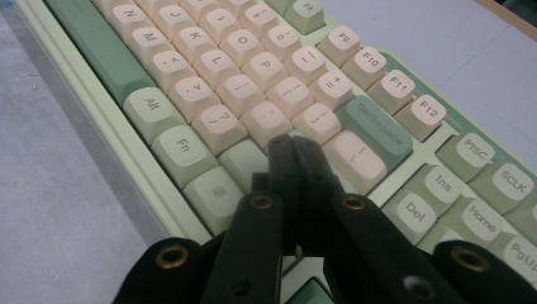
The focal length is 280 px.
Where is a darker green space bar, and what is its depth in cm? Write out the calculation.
Location: (122, 74)
Opposite edges: (84, 54), (114, 32)
Size in the image = sqrt((114 - 84)^2 + (54 - 32)^2) = 37 px
Actual size ≈ 1.7 cm
Depth = focal length * actual size / size in the image = 280 * 1.7 / 37 = 12.9 cm
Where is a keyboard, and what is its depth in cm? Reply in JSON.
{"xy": [204, 76], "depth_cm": 12.8}
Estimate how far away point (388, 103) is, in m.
0.136
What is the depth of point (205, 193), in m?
0.098
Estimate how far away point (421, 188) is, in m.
0.115
